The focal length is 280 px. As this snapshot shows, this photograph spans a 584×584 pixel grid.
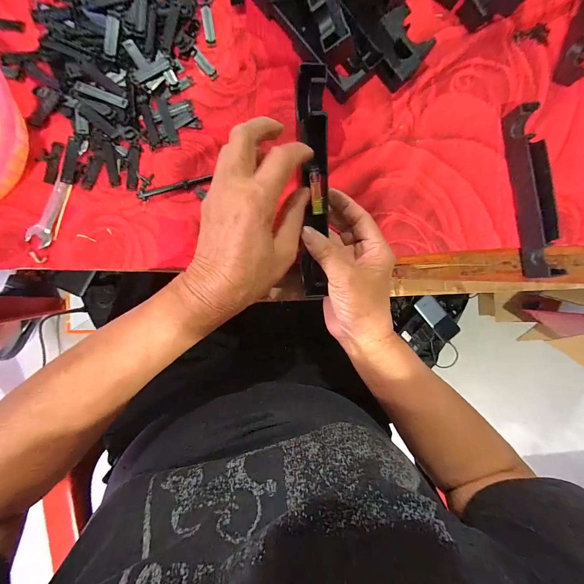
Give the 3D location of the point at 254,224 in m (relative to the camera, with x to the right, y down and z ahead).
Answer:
(-0.026, -0.047, 0.197)

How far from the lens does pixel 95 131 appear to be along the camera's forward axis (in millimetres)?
281

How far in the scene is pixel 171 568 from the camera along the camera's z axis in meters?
0.163

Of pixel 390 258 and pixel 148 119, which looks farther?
pixel 148 119

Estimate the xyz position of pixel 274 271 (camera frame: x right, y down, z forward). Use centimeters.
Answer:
(-1.4, -1.6, 21.8)

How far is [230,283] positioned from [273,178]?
0.081 meters

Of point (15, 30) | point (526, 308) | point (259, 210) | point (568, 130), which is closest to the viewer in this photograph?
point (259, 210)

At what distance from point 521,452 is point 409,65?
113.1cm

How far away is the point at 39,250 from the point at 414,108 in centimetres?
42.8

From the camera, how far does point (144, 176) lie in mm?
293

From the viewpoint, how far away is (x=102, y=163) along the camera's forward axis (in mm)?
286

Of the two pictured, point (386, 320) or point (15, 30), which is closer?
point (386, 320)

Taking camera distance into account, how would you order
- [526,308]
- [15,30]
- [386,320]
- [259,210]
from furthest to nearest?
[526,308]
[15,30]
[386,320]
[259,210]

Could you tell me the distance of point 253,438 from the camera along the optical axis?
257 millimetres

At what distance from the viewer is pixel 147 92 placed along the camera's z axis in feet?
0.938

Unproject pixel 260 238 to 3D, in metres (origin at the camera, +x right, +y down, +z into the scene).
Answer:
(-0.023, -0.038, 0.202)

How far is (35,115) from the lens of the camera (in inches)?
10.95

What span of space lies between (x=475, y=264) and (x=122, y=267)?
1.313 ft

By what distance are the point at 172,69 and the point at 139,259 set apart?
0.647 feet

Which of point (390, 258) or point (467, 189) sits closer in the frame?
point (390, 258)

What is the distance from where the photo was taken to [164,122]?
291mm

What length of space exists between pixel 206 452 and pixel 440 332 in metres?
0.595

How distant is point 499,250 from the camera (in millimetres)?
341
